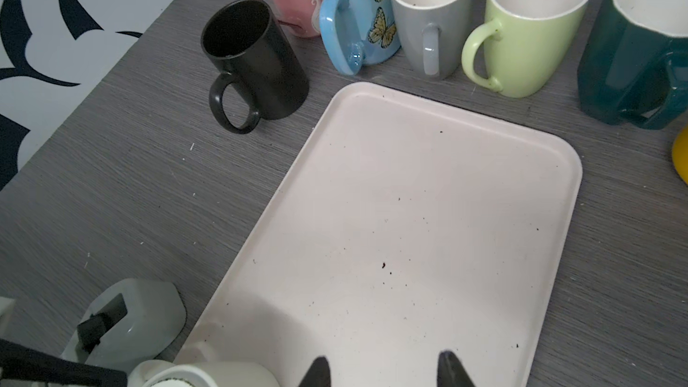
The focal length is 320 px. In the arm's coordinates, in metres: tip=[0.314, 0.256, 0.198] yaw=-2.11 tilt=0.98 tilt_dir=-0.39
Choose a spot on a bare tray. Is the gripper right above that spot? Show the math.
Bare tray: pixel (395, 192)
Going straight down, the gripper lands at: (440, 368)
Offset right in the image ≈ -0.035 m
Offset up in the image ≈ 0.146 m
Image right, in the arm's axes = (cos(yaw), sin(yaw)) = (cos(-2.11), sin(-2.11)) = (-0.513, -0.858)
Image up, in the arm's axes = (-sin(yaw), cos(yaw)) = (0.858, -0.513)
Move = offset right × image right + offset up × image up = -0.035 × (-0.513, -0.858) + 0.146 × (0.858, -0.513) = (0.143, -0.045) m
Target = tip + move = (0.314, 0.256) + (0.143, -0.045) = (0.457, 0.211) m
Length of the move = √(0.143² + (-0.045)²) = 0.150 m
Lined up (within 0.02 m)? 0.150 ≥ 0.02, so no
